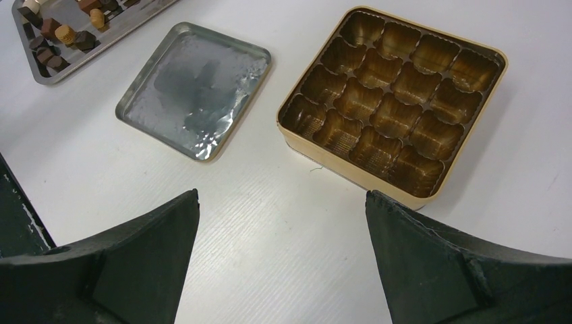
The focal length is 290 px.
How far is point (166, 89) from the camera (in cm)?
43.2
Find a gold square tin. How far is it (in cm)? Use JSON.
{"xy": [351, 169], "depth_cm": 29.6}
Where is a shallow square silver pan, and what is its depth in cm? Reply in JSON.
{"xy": [196, 88], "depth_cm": 42.1}
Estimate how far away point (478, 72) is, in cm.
30.7
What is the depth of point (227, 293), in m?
0.324
